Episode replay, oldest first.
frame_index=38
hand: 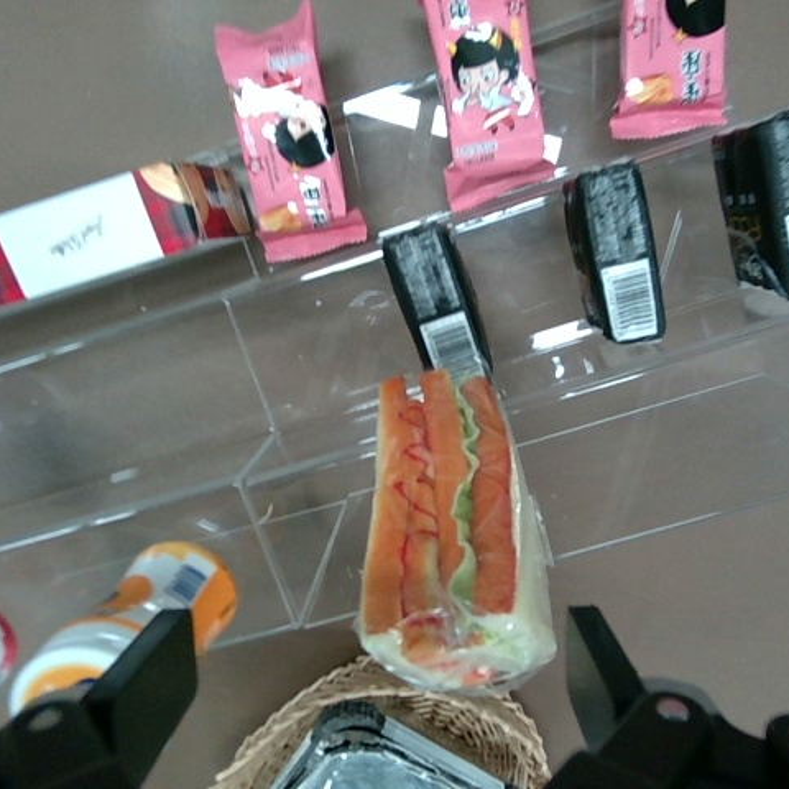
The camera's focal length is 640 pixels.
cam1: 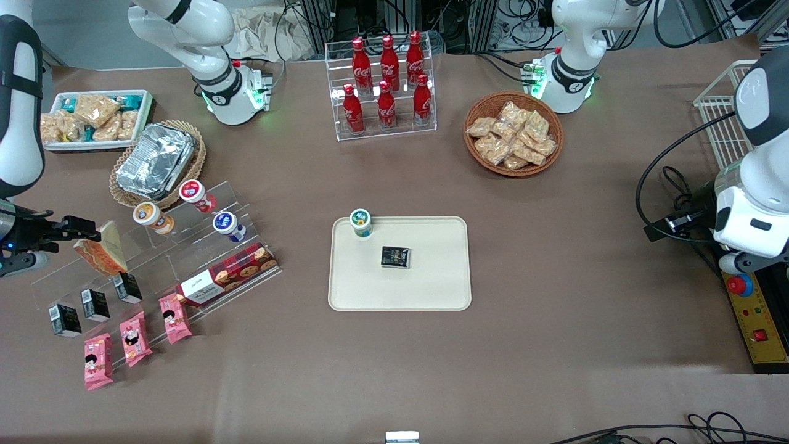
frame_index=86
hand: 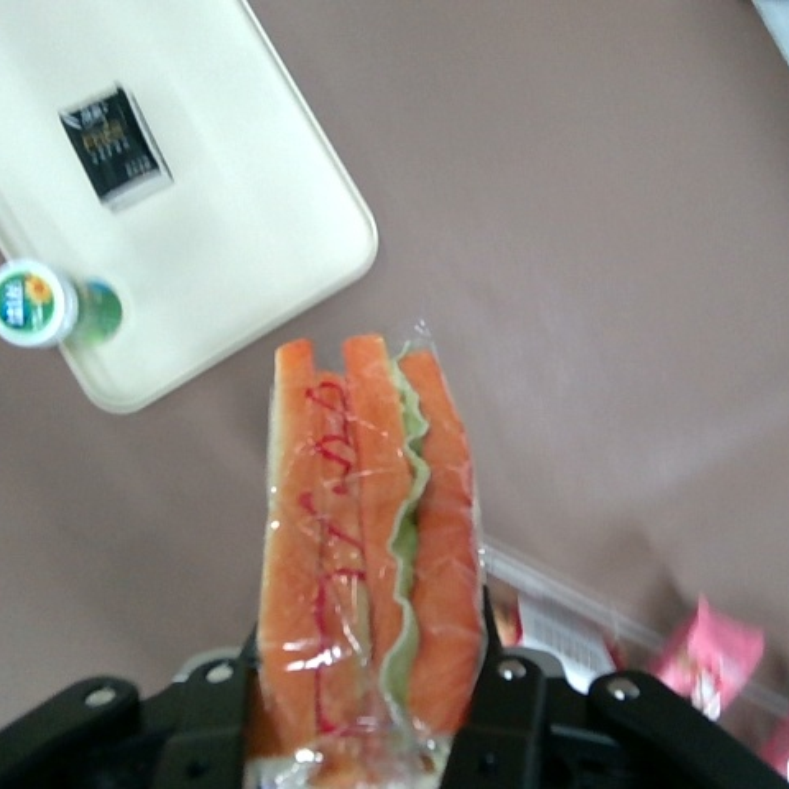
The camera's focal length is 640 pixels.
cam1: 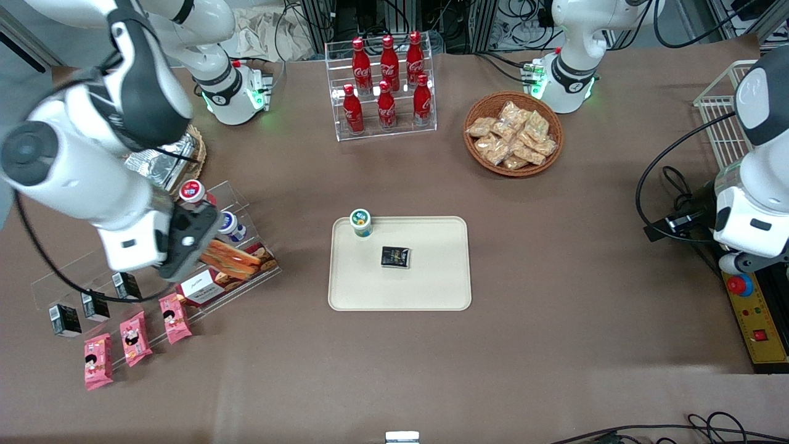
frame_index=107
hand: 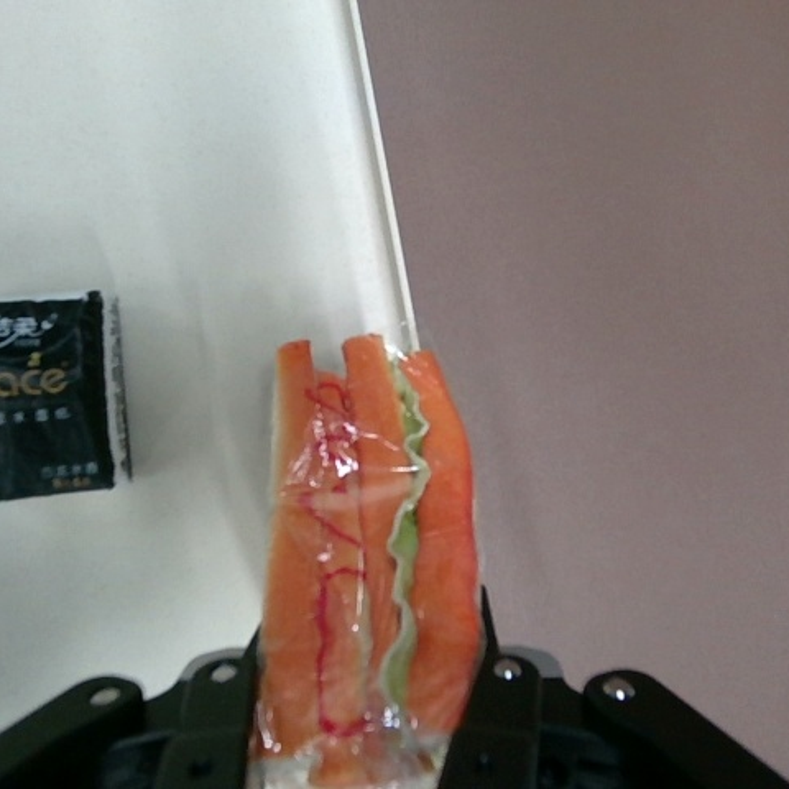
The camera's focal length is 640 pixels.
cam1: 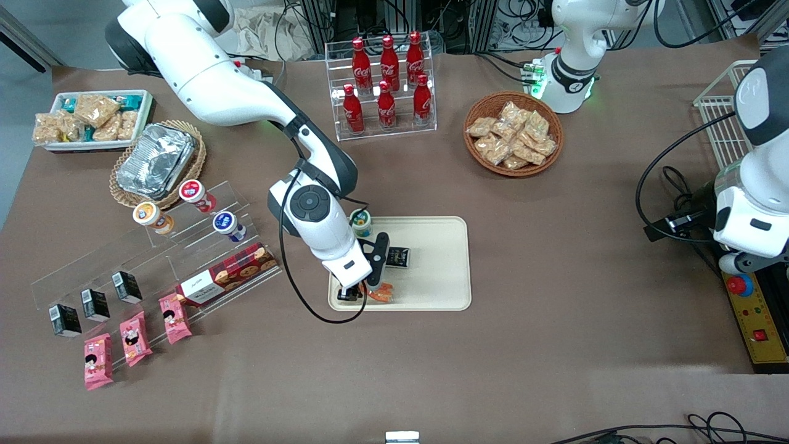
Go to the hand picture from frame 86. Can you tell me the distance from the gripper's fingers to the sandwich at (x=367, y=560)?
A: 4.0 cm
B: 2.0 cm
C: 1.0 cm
A
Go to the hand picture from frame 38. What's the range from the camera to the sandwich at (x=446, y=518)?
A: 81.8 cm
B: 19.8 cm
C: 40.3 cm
B
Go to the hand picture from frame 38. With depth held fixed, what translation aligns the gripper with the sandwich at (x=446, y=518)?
Right by 1.6 cm, then up by 0.9 cm.
